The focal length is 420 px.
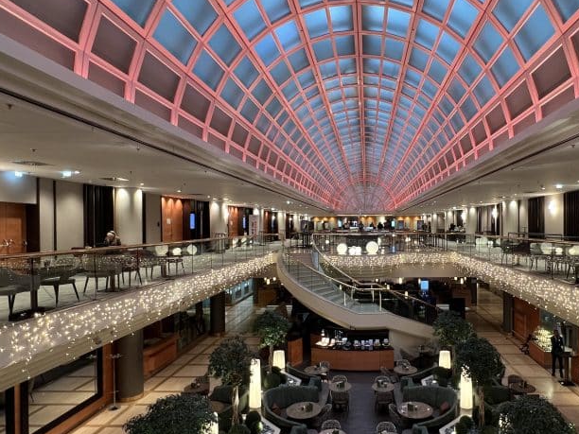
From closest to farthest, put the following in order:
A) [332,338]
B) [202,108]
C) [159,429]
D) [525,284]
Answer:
1. [159,429]
2. [525,284]
3. [202,108]
4. [332,338]

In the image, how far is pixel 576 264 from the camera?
10.0 m

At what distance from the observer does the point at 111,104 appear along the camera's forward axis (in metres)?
8.35

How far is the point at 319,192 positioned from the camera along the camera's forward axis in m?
54.4

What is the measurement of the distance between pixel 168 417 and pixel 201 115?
11.9 m

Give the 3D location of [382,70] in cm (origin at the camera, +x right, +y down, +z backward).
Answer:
(533, -825, -2329)

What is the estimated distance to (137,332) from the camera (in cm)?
1539

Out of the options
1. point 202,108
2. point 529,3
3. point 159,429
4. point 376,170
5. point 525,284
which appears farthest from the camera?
point 376,170

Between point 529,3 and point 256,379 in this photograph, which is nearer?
point 529,3

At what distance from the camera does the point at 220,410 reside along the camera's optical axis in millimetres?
12904

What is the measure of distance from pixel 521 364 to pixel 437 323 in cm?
570

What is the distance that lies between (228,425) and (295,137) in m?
22.7

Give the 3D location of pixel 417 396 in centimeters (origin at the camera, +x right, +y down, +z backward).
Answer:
(443, 621, -1369)

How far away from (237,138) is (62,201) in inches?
305

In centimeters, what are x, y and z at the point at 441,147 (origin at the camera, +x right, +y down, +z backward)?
(1050, -478, -2764)

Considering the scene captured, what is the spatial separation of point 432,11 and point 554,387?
14886 millimetres

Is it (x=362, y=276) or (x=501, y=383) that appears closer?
(x=501, y=383)

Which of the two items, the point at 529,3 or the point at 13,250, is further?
the point at 13,250

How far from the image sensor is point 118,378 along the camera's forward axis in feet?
50.3

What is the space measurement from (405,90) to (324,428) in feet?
66.1

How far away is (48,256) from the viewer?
29.3ft

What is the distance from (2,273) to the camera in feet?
26.0

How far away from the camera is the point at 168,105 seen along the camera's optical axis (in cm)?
1430
